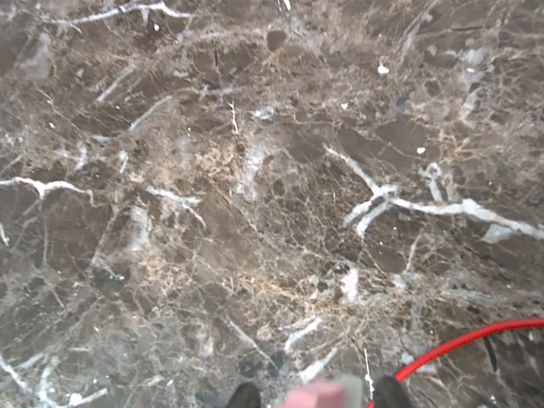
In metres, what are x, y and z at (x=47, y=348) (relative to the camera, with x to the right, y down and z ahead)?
(-0.146, 0.089, 0.269)

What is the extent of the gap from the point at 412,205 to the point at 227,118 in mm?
139

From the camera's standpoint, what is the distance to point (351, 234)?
196mm

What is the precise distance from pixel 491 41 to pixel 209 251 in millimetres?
201

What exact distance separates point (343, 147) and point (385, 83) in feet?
0.147

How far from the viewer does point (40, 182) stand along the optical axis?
12.87 inches

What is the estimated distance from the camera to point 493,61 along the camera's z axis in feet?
0.614

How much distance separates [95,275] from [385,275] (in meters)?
0.196

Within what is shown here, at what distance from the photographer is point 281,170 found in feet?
0.746

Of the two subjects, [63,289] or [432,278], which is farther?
[63,289]

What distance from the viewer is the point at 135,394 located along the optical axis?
8.99 inches

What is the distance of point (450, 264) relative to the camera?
0.170 m

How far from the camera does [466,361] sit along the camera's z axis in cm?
15.7

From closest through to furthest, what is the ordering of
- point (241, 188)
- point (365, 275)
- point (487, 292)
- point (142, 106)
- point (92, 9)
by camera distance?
point (487, 292)
point (365, 275)
point (241, 188)
point (142, 106)
point (92, 9)

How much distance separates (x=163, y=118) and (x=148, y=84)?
3.9 cm

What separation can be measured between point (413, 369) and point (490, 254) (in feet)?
0.201

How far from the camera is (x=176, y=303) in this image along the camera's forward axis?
0.766ft

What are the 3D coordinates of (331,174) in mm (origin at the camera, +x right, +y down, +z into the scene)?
(36, -16, 212)

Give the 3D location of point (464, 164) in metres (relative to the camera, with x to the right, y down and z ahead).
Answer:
(0.100, -0.019, 0.180)

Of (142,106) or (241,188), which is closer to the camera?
(241,188)

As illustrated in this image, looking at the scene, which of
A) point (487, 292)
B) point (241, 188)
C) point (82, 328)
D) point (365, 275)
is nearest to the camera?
point (487, 292)

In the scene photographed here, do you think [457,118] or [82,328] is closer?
[457,118]

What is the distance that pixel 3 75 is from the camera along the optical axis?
1.334 feet
